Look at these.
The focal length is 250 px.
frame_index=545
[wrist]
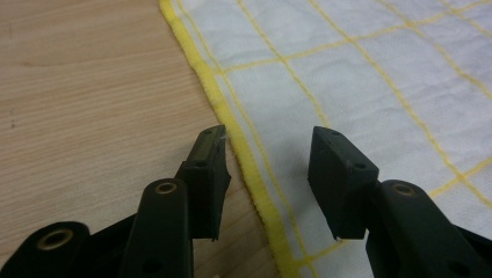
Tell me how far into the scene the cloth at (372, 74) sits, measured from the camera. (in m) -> about 0.144 m
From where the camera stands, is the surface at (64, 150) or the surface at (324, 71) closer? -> the surface at (64, 150)
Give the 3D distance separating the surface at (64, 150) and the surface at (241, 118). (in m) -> about 0.083 m
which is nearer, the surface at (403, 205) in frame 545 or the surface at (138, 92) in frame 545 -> the surface at (403, 205) in frame 545
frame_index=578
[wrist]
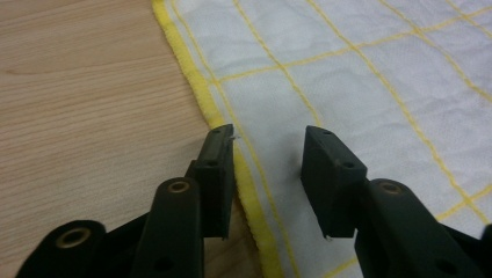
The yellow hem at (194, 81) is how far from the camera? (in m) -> about 0.131 m
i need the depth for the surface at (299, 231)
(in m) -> about 0.101 m
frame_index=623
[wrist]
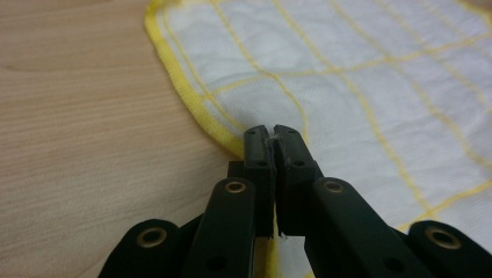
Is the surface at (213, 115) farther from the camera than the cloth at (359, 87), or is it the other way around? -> the cloth at (359, 87)
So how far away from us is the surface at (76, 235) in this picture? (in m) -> about 0.096 m
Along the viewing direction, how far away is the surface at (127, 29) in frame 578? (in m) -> about 0.147 m
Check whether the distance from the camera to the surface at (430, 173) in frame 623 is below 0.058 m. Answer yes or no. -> no
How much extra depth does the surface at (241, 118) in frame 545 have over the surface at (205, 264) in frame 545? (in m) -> about 0.031 m
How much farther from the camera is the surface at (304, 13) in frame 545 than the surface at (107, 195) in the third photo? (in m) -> 0.062 m
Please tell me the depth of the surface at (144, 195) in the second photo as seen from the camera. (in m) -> about 0.105 m
